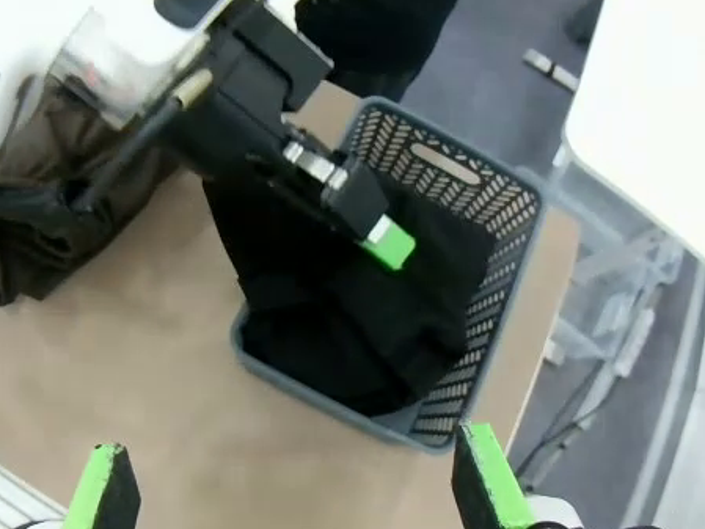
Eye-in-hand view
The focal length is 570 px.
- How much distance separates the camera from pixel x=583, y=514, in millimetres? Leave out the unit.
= 1524
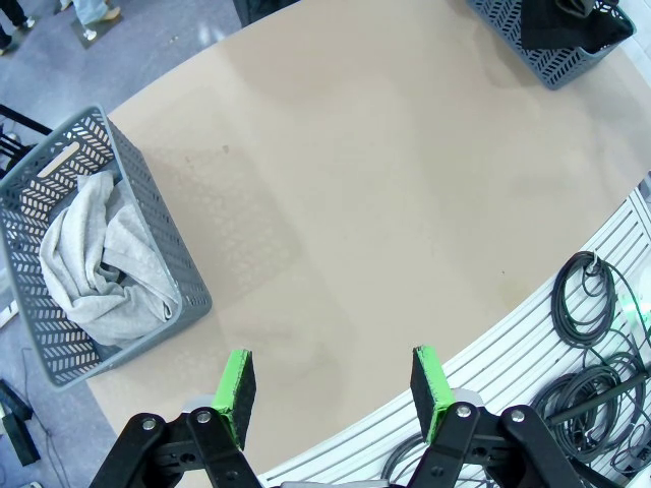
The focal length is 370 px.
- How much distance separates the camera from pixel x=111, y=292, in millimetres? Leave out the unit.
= 396
